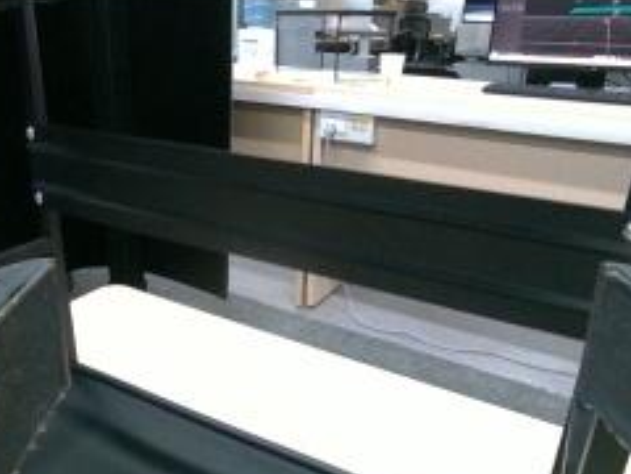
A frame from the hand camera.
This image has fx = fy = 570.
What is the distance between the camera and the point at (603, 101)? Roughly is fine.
1.40 m
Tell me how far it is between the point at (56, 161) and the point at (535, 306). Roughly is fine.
0.28 m
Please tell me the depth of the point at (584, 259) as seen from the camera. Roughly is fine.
0.23 m
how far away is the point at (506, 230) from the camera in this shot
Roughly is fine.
0.24 m
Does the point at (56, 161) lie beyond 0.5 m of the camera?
no
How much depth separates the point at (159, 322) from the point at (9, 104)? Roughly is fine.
0.67 m
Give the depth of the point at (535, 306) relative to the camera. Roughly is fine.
0.24 m
